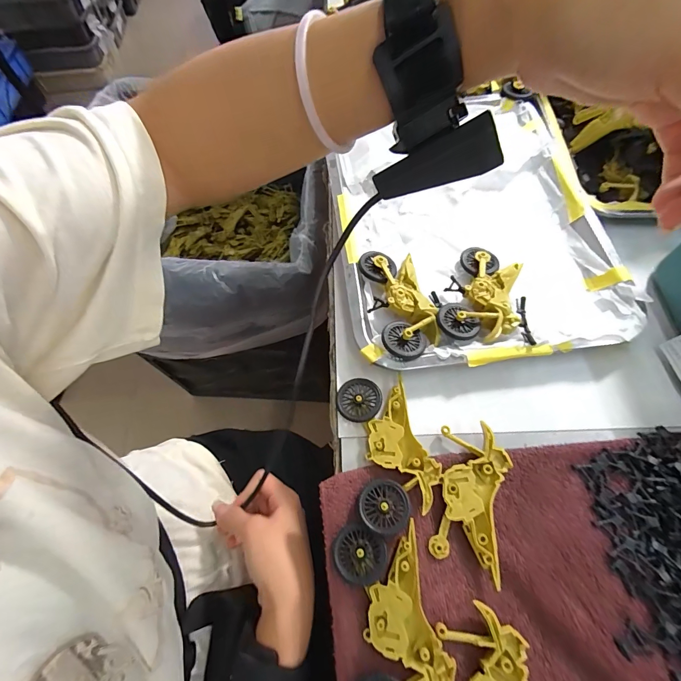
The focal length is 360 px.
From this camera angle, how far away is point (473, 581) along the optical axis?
0.826 feet

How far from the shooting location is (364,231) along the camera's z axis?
0.386 meters

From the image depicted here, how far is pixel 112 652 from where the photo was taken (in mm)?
230

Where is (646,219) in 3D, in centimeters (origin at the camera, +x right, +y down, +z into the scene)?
(32.8, -13.0, 38.6)

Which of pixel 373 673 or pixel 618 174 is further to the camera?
pixel 618 174

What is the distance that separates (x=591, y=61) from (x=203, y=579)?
43.5 centimetres

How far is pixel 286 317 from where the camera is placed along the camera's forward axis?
0.583 m

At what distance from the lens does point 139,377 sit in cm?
111.6

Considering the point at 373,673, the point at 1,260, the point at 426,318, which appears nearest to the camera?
the point at 1,260

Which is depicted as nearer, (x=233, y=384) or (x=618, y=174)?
(x=618, y=174)

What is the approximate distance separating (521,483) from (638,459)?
3.70 inches

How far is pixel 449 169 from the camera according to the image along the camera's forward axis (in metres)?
0.207

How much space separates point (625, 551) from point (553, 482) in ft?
0.193

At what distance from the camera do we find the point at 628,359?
0.326 m

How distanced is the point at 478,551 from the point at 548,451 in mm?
97

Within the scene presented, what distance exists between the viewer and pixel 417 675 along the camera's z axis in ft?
0.733

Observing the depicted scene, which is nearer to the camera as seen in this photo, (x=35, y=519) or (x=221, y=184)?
(x=35, y=519)

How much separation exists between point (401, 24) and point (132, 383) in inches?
47.28

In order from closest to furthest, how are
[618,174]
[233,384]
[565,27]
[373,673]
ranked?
[565,27]
[373,673]
[618,174]
[233,384]

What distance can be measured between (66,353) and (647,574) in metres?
0.418

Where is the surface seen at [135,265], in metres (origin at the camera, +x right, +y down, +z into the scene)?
(-0.126, -0.046, 0.221)

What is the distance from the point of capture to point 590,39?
14.0cm

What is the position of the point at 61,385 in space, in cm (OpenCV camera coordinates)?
(-19.1, 3.1, 24.7)
